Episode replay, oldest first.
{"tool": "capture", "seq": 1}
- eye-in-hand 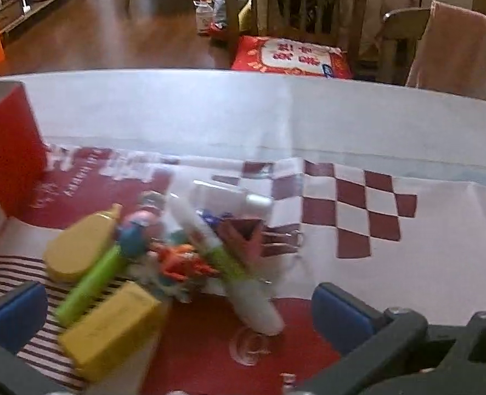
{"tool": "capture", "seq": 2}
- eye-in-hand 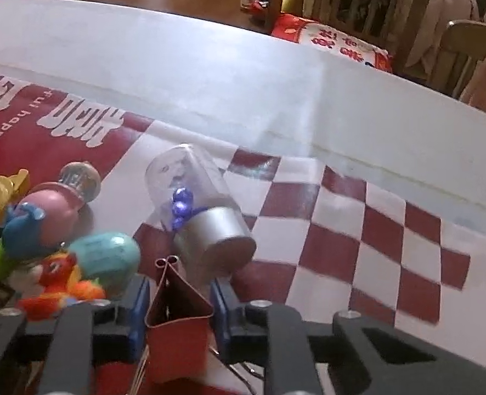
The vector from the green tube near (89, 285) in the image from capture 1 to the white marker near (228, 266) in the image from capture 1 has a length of 110 millimetres.
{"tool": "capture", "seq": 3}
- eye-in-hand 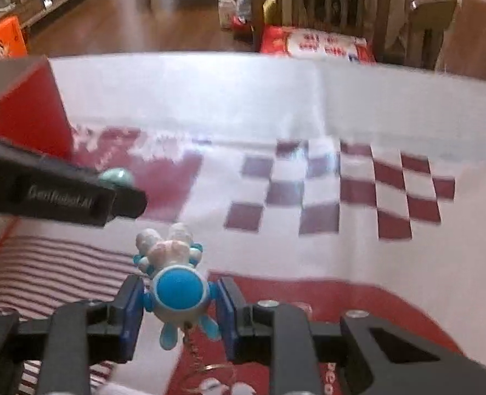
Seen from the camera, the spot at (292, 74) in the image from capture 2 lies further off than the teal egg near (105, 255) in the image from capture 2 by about 201 millimetres.
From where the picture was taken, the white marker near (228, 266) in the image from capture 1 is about 296 millimetres away.
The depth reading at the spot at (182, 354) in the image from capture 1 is 272 millimetres.
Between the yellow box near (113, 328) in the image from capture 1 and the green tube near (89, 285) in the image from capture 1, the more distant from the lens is the green tube.
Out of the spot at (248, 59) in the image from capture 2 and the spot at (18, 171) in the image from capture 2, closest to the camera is the spot at (18, 171) in the image from capture 2.
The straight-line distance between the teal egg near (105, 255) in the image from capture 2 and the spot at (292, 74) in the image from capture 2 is 277 millimetres.
